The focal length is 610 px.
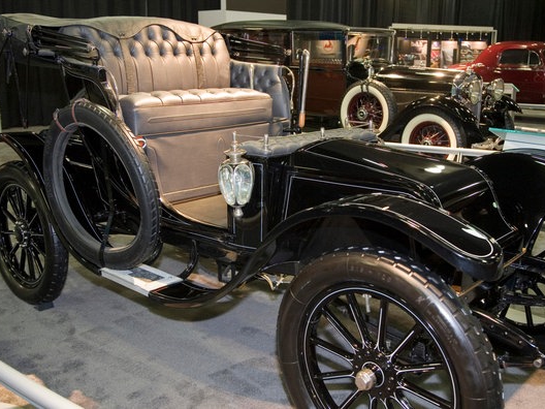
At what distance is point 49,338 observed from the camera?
302 cm

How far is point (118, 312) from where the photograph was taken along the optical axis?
331 cm

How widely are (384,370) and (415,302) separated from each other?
0.32 meters

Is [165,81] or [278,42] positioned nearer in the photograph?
[165,81]

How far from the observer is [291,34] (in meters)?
8.08

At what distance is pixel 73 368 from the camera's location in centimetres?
273

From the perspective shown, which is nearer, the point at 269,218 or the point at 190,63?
the point at 269,218

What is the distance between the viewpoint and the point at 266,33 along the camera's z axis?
8.31 meters

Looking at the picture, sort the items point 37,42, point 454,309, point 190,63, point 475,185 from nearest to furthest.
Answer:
point 454,309 < point 475,185 < point 37,42 < point 190,63

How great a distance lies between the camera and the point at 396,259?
1787 mm

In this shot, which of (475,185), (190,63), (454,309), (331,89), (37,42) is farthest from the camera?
(331,89)

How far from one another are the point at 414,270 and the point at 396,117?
4.74 m

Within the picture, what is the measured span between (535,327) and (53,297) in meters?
2.42

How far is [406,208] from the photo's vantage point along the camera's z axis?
6.25 ft

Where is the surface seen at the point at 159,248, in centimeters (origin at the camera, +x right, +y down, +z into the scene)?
(-51, 20, 277)

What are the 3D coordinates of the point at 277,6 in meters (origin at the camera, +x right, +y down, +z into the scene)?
(0.09, -3.68, 11.34)

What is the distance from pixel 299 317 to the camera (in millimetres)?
1985

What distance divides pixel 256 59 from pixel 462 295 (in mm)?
2376

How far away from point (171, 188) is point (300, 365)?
4.14 feet

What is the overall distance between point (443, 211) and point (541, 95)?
10135mm

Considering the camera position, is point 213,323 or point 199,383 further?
point 213,323

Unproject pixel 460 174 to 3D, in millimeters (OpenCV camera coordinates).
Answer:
(736, -119, 2367)

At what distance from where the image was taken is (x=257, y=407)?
7.95 feet
